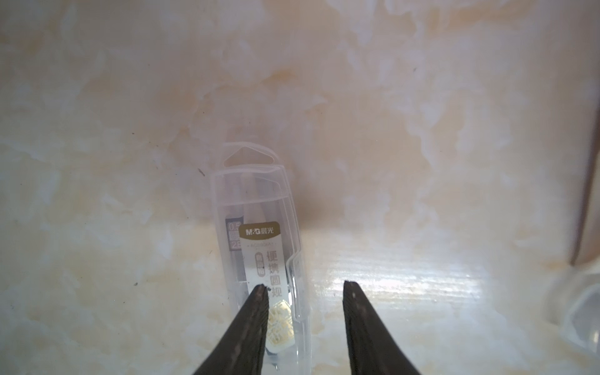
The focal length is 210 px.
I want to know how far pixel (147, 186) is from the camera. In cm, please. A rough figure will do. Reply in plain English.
Its depth is about 13cm.
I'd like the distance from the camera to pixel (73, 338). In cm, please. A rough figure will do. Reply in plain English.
It's roughly 15cm from the lens.
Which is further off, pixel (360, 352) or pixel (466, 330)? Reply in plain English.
Pixel (466, 330).
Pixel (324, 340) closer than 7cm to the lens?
no
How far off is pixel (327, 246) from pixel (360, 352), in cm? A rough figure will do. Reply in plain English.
About 5cm apart.
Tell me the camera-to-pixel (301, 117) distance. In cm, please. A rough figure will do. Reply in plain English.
It's 11cm away.
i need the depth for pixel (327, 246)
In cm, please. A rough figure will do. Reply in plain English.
Roughly 12cm from the viewpoint.
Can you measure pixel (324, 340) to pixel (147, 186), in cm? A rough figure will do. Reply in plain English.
roughly 14cm
